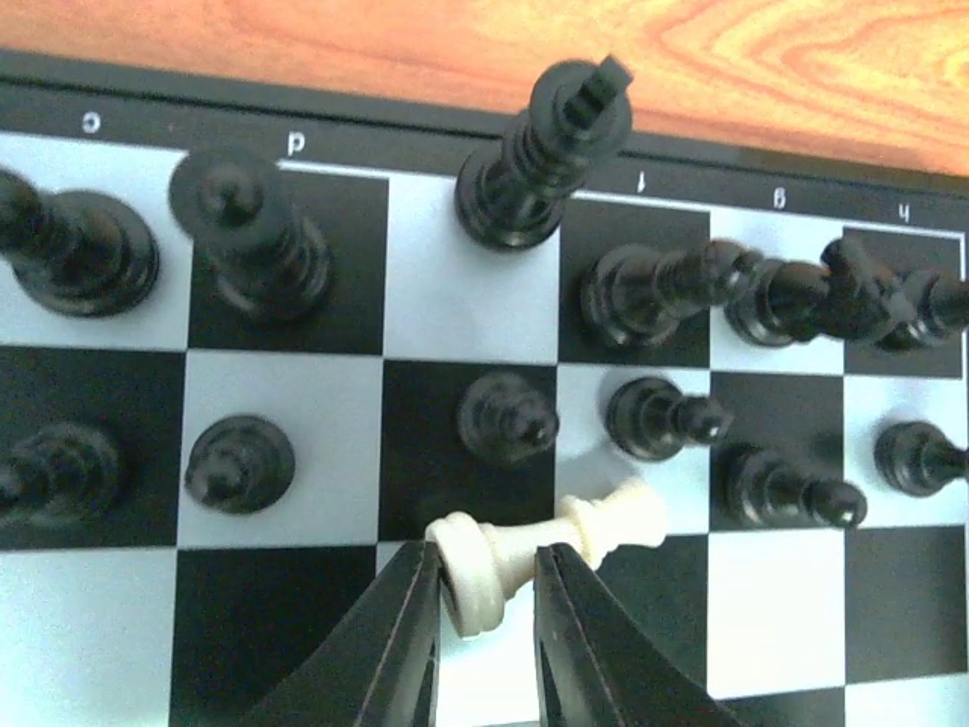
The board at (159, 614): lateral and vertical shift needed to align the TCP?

52 mm left, then 3 mm down

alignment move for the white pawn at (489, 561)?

0 mm right, then 5 mm up

